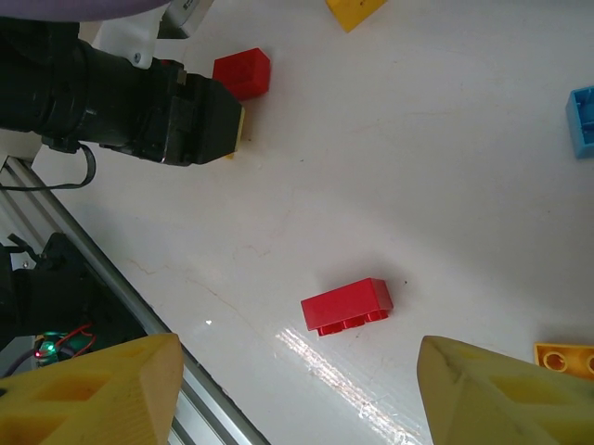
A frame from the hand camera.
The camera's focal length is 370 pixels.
How far do you reckon the blue brick at [582, 121] is from the spot at pixel [277, 56]?
[A] 23.3 centimeters
[B] 12.6 centimeters
A
Camera-to-spot at pixel [153, 137] range?
[A] 49.5 centimeters
[B] 23.0 centimeters
B
Estimate the distance between the camera and the spot at pixel [58, 135].
[A] 35.5 centimeters
[B] 20.6 centimeters
B
How much distance separates the camera from the spot at pixel [295, 272]?
[A] 54.7 centimeters
[B] 13.5 centimeters
[C] 27.2 centimeters
[D] 6.7 centimeters
C
what depth is the blue brick at [582, 121] at
[A] 68.2 centimeters
[B] 44.1 centimeters
[C] 18.4 centimeters
[D] 28.5 centimeters
C
Which one's further back, the spot at pixel [277, 56] or the spot at pixel [324, 230]?
[A] the spot at pixel [277, 56]
[B] the spot at pixel [324, 230]
A
From where this photo was taken, how far away is the spot at pixel [45, 380]?
[A] 6.8 centimeters
[B] 3.6 centimeters
A
Any idea how far the spot at pixel [324, 230] is from the spot at pixel [58, 135]?
[A] 12.3 centimeters
[B] 17.6 centimeters
B
